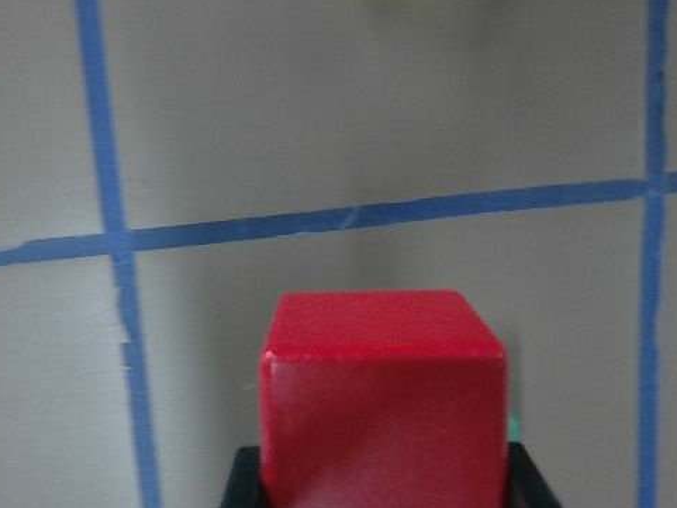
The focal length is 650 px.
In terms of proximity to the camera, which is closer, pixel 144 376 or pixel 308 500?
pixel 308 500

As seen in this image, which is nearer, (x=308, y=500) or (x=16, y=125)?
(x=308, y=500)

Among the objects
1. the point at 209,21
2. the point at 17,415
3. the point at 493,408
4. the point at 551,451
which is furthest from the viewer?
the point at 551,451

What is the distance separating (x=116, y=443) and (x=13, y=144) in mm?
140

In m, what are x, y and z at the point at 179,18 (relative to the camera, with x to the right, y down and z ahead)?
(-0.066, -0.098, 0.268)

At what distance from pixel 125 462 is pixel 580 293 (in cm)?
22.4

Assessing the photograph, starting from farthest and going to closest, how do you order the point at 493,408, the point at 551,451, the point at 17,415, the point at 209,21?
the point at 551,451 → the point at 17,415 → the point at 209,21 → the point at 493,408

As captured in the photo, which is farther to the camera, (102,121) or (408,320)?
(102,121)

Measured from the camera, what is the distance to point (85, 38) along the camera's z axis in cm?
26.6

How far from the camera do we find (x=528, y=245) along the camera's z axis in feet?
0.980

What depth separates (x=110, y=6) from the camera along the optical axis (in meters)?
0.264

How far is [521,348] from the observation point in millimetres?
307

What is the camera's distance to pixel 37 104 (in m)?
0.269

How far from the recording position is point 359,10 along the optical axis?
0.896 ft

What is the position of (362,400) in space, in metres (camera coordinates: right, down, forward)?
(0.005, 0.029, 0.129)

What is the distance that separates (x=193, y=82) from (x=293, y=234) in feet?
0.254

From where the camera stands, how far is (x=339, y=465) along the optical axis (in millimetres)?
130

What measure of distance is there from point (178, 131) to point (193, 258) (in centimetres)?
5.5

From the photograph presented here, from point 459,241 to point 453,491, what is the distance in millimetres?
175

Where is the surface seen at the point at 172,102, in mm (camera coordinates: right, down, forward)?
(-70, -64, 273)

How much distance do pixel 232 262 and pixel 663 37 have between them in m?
0.215

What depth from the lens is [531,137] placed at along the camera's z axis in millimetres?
290

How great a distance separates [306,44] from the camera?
0.274 m
